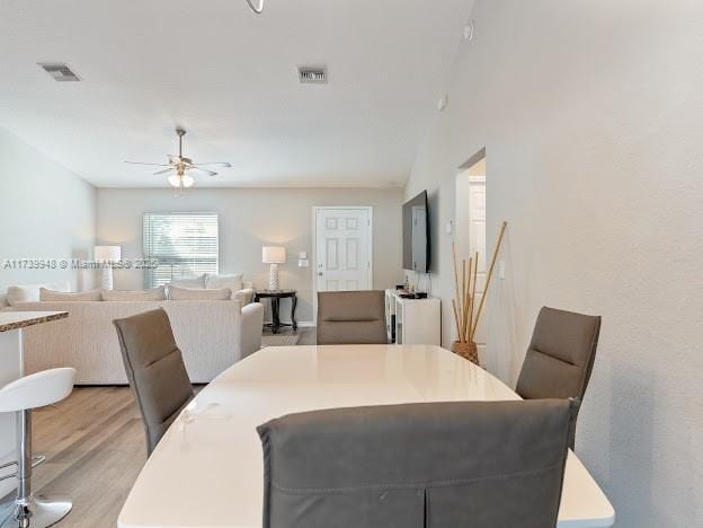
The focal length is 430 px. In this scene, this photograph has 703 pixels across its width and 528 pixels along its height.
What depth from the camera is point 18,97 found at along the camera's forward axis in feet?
14.7

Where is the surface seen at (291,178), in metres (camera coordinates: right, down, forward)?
(-0.99, -1.40, 7.08)

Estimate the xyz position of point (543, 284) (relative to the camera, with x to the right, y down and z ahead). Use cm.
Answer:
(104, 11, 234)

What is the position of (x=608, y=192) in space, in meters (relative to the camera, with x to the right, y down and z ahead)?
(1.04, -0.29, 1.75)

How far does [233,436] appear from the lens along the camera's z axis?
3.59 ft

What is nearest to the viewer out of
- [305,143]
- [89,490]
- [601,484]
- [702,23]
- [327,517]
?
[327,517]

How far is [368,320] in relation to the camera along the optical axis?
99.2 inches

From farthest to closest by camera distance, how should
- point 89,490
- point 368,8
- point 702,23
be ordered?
point 368,8
point 89,490
point 702,23

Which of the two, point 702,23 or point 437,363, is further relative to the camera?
point 437,363

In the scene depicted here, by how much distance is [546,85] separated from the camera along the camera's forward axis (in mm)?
2309

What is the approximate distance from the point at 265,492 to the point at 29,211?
21.8 feet

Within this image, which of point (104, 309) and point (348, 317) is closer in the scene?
point (348, 317)

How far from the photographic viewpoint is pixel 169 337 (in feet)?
5.50

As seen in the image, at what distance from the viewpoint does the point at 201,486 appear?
0.86m

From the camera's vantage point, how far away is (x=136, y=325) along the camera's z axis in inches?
57.5

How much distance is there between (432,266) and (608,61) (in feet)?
11.0

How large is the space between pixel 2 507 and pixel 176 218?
232 inches

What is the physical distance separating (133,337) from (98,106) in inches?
170

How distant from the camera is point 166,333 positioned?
1.66 m

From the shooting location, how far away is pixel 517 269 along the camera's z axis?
8.90ft

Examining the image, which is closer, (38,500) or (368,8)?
(38,500)

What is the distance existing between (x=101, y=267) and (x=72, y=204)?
110 centimetres

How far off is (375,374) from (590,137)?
54.4 inches
